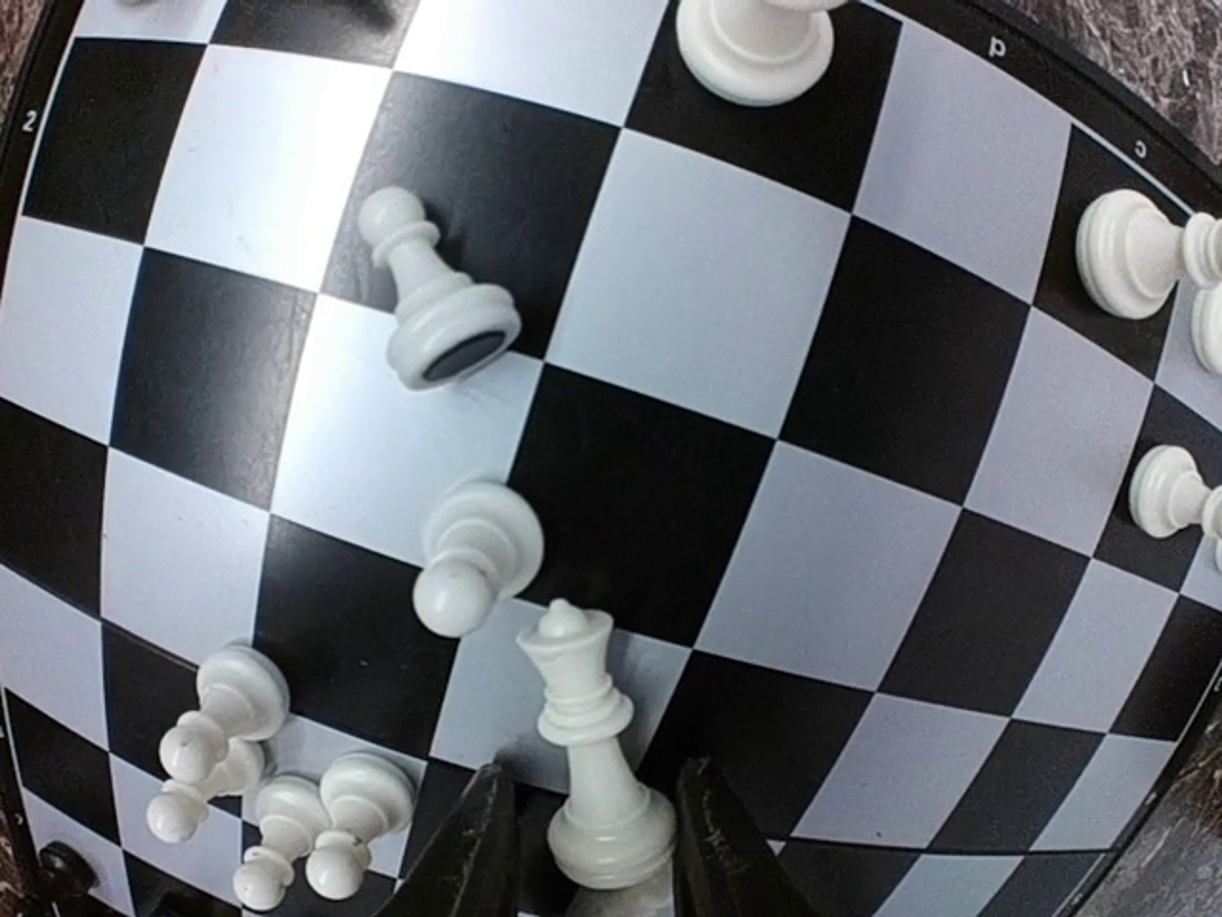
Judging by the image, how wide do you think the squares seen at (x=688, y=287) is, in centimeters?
It measures about 3.1 centimeters.

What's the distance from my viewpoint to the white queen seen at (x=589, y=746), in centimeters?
Estimated at 8.1 centimeters.

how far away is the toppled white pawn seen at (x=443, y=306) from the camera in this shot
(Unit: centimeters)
Around 6.6 centimeters.

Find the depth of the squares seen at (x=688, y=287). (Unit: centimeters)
Approximately 7.9 centimeters.

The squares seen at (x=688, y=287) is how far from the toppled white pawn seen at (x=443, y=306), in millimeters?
It's about 31 millimeters.

